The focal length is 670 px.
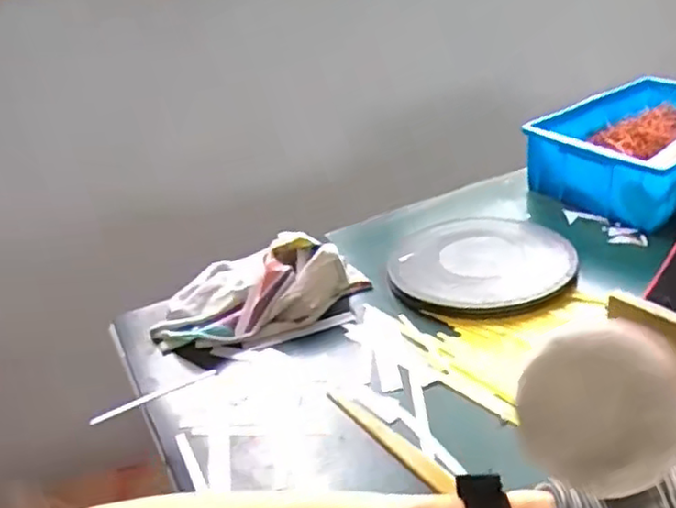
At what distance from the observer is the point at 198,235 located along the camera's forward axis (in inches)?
57.60

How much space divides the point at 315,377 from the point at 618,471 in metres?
0.434

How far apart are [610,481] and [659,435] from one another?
1.7 centimetres

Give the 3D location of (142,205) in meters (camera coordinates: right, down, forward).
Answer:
(-0.388, -0.094, 1.402)

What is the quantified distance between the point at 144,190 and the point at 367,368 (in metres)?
0.923

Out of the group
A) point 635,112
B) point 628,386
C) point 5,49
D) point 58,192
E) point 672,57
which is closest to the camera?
point 628,386

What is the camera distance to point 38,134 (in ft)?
4.116

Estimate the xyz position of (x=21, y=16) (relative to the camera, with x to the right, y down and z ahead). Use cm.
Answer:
(-42.8, -32.2, 98.3)

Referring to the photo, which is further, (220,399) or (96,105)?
(96,105)

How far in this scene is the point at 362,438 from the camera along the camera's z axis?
51.1 cm

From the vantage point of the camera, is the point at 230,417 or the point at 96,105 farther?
the point at 96,105

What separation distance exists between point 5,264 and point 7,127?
14.01 inches

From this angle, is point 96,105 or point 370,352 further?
point 96,105

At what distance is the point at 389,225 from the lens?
32.10 inches

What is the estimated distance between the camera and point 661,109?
84.8 cm

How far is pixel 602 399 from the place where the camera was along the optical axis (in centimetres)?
16.9

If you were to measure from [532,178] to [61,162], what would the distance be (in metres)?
0.884

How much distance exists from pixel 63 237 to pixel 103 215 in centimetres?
9.6

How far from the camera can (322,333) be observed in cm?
64.0

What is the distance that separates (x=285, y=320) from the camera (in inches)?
25.18

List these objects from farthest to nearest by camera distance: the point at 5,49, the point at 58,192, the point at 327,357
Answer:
the point at 58,192
the point at 5,49
the point at 327,357

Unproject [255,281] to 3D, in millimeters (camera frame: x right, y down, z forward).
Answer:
(-77, 27, 650)

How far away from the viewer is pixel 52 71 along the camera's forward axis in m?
1.102
